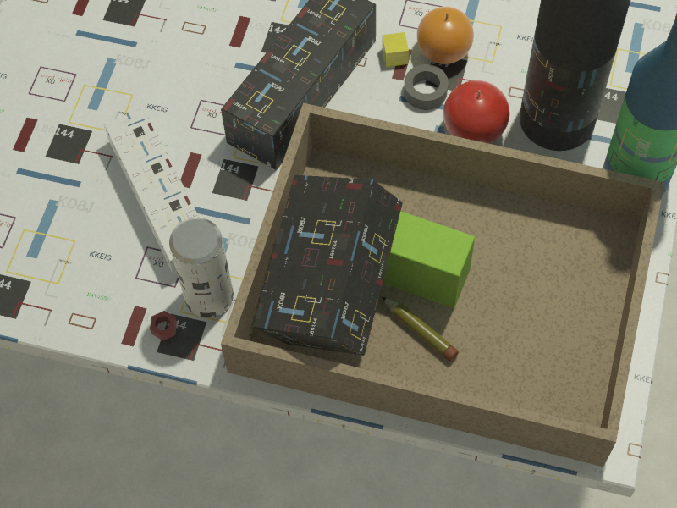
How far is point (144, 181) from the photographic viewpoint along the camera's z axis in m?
1.44

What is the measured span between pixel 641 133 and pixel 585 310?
19.8 centimetres

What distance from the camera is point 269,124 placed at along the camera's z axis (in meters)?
1.44

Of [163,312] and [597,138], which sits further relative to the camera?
[597,138]

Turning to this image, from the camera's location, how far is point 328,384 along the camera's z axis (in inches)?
52.38

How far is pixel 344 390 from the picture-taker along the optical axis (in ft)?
4.37

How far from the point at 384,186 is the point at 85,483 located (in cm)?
88.5

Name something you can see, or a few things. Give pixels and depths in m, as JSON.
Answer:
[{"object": "box", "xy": [328, 263], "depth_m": 1.295}, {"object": "block", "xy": [429, 260], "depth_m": 1.344}]

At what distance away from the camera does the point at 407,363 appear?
4.516 ft

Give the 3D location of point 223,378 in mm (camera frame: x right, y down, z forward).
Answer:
(-121, 131, 1376)

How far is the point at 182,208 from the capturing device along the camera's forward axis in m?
1.43

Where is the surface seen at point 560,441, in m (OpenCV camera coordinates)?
(0.220, 0.186, 1.295)

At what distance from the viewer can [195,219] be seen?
131.1 cm

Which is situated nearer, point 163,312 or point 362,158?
point 163,312

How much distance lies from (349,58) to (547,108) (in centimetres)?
24.3

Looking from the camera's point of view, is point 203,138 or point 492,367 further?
point 203,138

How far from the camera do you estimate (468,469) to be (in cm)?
209.1

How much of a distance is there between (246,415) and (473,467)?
378 mm
